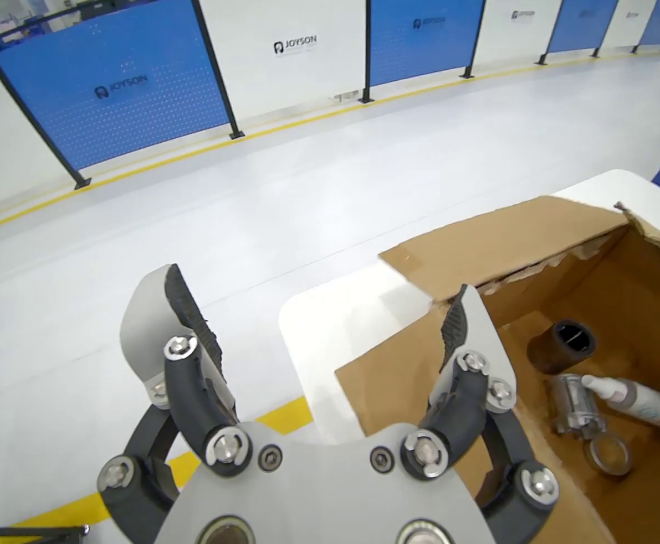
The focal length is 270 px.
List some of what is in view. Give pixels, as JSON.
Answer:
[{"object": "white bottle", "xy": [634, 403]}, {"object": "black cylinder", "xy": [560, 345]}, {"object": "round lid", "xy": [608, 455]}]

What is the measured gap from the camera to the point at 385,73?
2.68 m

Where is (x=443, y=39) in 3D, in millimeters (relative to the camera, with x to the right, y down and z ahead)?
(1210, -2482, 2704)

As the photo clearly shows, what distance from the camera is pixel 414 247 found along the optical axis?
0.34 m

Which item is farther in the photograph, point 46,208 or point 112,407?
point 46,208

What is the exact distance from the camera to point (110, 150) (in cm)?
208.0

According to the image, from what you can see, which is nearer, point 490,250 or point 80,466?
point 490,250

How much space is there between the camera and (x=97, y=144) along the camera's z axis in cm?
200.5

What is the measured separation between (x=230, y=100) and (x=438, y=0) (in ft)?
7.40

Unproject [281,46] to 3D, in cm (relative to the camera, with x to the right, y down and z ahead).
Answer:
(-40.7, -189.3, 213.3)

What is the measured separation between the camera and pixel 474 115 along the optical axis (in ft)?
7.90

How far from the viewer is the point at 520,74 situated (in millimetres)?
3117

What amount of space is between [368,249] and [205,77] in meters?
2.00

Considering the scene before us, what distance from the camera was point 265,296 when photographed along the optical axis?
128.9 cm

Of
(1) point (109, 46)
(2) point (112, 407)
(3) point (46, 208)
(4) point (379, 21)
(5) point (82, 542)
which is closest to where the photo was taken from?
(5) point (82, 542)

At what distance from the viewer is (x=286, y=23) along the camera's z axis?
2.05 meters

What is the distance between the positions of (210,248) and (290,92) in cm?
178.7

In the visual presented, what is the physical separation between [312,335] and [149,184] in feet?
7.56
